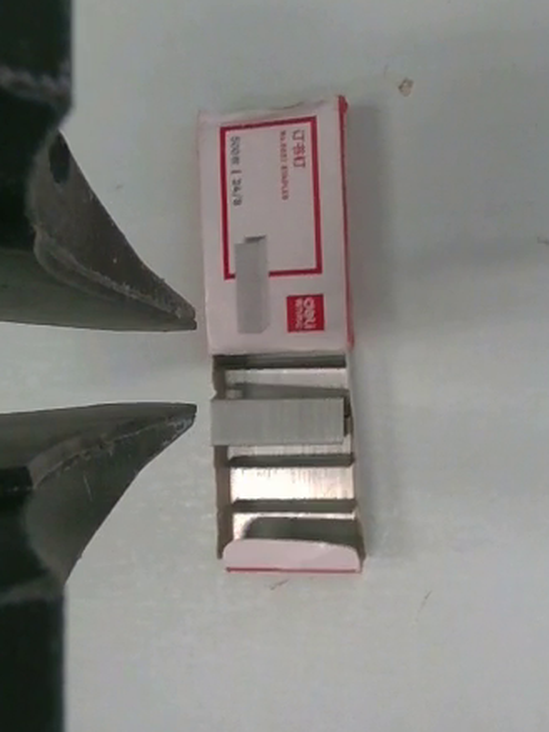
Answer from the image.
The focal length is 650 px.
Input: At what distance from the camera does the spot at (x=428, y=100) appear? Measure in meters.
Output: 0.177m.
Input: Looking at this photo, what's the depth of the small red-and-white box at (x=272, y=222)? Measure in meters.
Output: 0.174m.
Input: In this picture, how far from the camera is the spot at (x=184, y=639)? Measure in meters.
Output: 0.193m.
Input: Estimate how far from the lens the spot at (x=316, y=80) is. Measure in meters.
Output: 0.182m.
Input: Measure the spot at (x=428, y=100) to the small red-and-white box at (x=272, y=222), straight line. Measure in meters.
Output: 0.054m.
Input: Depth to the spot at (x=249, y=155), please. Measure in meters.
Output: 0.176m.
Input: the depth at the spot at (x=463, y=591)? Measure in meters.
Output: 0.178m.
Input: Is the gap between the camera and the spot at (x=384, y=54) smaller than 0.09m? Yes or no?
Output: No.
